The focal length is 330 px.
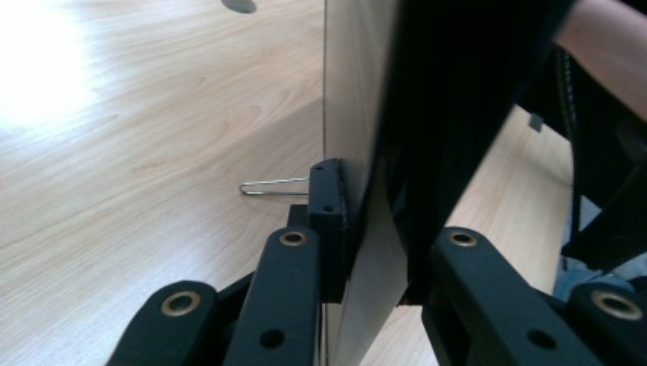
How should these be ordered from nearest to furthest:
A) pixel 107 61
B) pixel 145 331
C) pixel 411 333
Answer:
1. pixel 145 331
2. pixel 411 333
3. pixel 107 61

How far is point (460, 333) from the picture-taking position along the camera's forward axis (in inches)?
2.73

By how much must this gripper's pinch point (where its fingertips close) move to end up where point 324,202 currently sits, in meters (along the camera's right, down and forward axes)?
(-0.010, 0.003, -0.025)

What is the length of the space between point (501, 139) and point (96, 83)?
490mm

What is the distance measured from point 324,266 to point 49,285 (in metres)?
0.209

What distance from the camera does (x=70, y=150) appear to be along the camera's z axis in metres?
0.256

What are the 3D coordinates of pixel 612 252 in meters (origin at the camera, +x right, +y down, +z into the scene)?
(0.389, 0.093, 0.442)

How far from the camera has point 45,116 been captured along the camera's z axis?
266mm

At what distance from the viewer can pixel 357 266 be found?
0.078 m

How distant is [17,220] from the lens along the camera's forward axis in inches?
8.53

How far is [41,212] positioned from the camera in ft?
0.736

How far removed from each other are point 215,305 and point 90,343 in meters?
0.189

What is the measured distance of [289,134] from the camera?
1.119 ft

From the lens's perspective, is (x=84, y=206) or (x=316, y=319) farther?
(x=84, y=206)

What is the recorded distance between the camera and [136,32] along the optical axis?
0.358 m

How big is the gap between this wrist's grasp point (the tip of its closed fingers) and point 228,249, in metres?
0.168

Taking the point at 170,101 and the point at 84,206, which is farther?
the point at 170,101

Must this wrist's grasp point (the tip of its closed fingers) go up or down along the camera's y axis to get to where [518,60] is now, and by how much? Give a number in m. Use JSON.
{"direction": "up", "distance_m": 0.017}

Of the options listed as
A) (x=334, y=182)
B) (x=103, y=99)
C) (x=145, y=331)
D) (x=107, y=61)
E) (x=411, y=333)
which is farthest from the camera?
(x=107, y=61)

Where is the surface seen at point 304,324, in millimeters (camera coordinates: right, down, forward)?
(-3, 23, 53)

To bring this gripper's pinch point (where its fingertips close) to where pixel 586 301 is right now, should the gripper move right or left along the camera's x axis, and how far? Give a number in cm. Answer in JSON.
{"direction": "right", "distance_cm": 3.8}

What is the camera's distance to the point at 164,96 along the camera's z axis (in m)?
0.317

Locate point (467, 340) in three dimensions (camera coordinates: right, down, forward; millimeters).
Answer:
(30, 32, 68)

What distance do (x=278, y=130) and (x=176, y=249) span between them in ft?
0.512

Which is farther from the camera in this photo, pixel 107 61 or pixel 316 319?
pixel 107 61

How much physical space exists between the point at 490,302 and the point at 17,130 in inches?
13.13

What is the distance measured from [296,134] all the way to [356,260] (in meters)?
0.278
